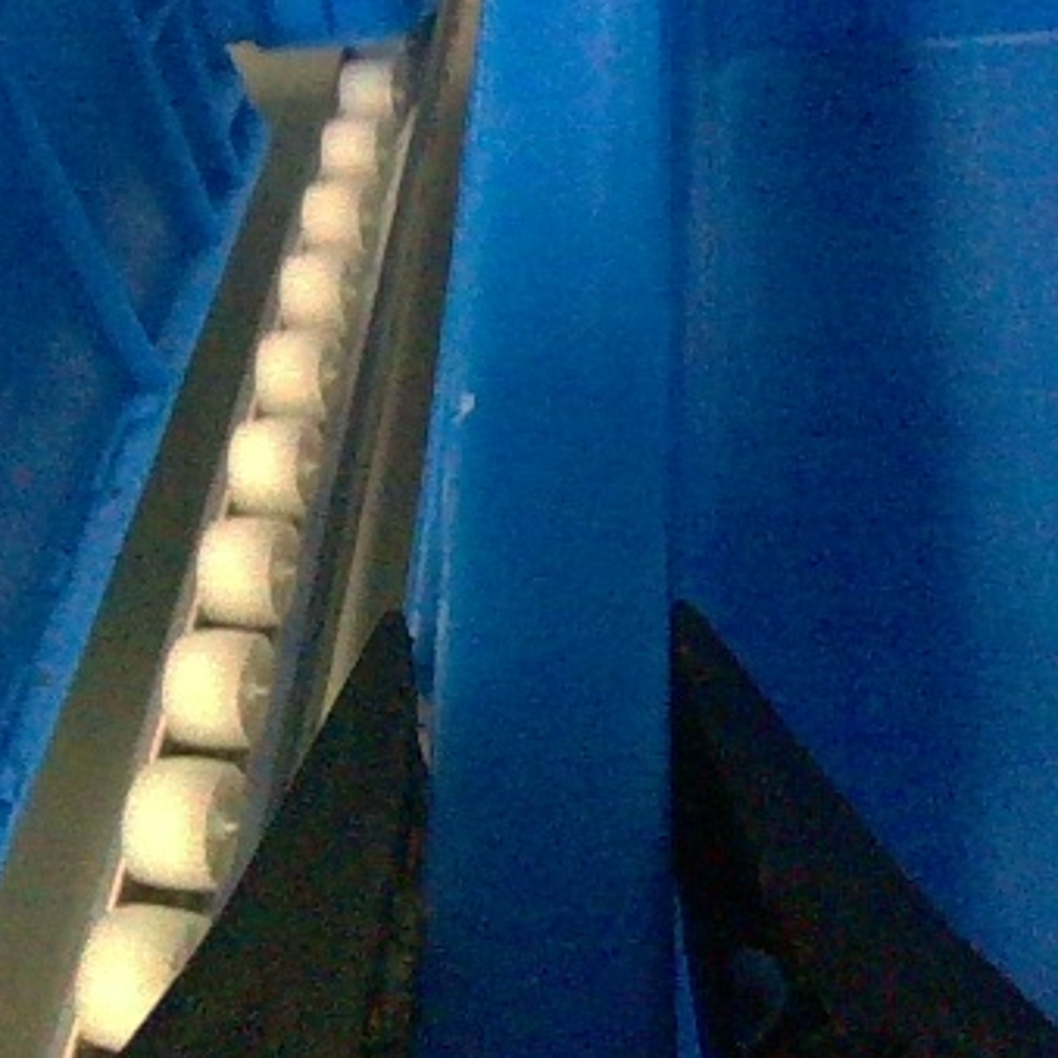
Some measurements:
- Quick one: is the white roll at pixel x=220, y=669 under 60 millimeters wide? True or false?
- true
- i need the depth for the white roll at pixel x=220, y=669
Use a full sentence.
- The white roll at pixel x=220, y=669 lies at roughly 335 millimeters from the camera.
